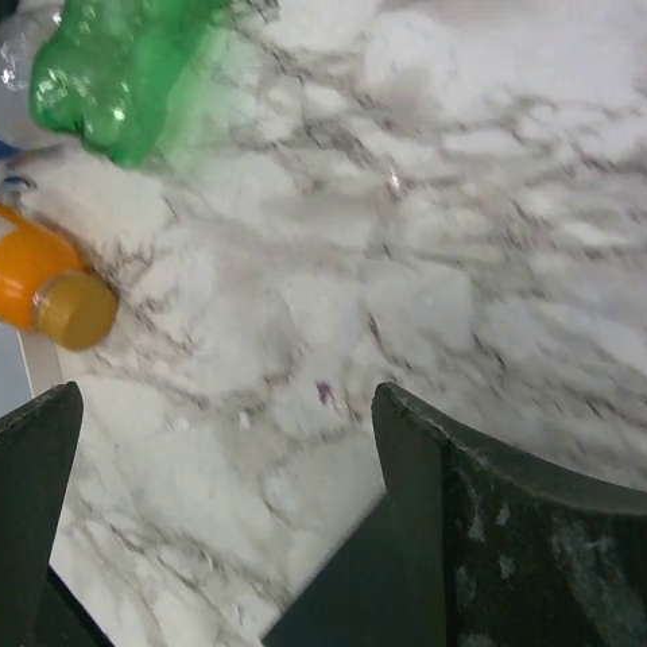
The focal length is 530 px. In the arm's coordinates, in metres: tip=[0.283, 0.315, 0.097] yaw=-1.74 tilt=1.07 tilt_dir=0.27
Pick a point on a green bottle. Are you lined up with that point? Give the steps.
Green bottle: at (104, 74)
Going straight down, the gripper lands at: (355, 382)
Gap right in the picture ≈ -0.082 m
Gap up in the picture ≈ 0.130 m
Picture right, in the arm's axes = (cos(yaw), sin(yaw)) = (cos(-1.74), sin(-1.74)) = (-0.168, -0.986)
Picture up, in the arm's axes = (-sin(yaw), cos(yaw)) = (0.986, -0.168)
Move = gap right × picture right + gap up × picture up = -0.082 × (-0.168, -0.986) + 0.130 × (0.986, -0.168) = (0.142, 0.059) m
Goal = tip + move = (0.283, 0.315) + (0.142, 0.059) = (0.425, 0.374) m
Length of the move = √(0.142² + 0.059²) = 0.154 m
Lined up (within 0.02 m)? 0.154 ≥ 0.02, so no
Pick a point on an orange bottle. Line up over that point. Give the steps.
Orange bottle: at (18, 270)
Going straight down, the gripper lands at: (355, 382)
Gap right in the picture ≈ -0.166 m
Gap up in the picture ≈ 0.057 m
Picture right, in the arm's axes = (cos(yaw), sin(yaw)) = (cos(-1.74), sin(-1.74)) = (-0.168, -0.986)
Picture up, in the arm's axes = (-sin(yaw), cos(yaw)) = (0.986, -0.168)
Move = gap right × picture right + gap up × picture up = -0.166 × (-0.168, -0.986) + 0.057 × (0.986, -0.168) = (0.084, 0.154) m
Goal = tip + move = (0.283, 0.315) + (0.084, 0.154) = (0.367, 0.469) m
Length of the move = √(0.084² + 0.154²) = 0.175 m
Already lined up (within 0.02 m)? 0.175 ≥ 0.02, so no
